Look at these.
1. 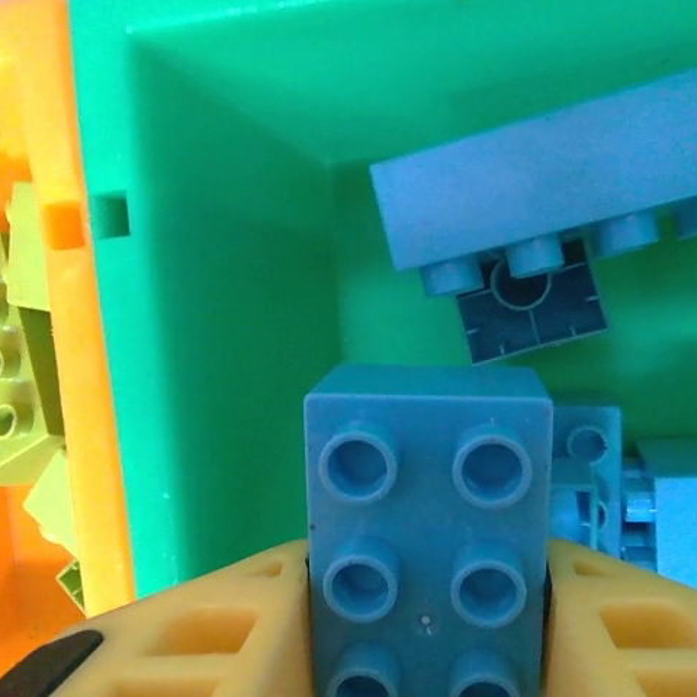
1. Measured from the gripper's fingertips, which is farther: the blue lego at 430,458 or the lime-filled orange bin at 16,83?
The lime-filled orange bin.
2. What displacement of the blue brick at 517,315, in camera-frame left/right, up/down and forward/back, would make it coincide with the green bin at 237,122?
0.056 meters to the left, 0.036 meters up, 0.017 meters back.
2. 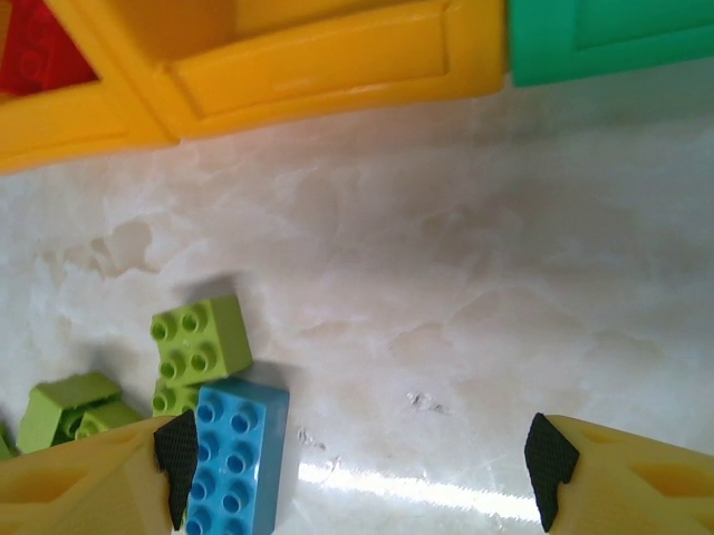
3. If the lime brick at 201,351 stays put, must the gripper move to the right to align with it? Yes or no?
No.
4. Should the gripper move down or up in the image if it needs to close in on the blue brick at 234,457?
Down.
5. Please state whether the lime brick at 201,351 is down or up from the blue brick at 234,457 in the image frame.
Up.
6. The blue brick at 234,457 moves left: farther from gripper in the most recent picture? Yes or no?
Yes.
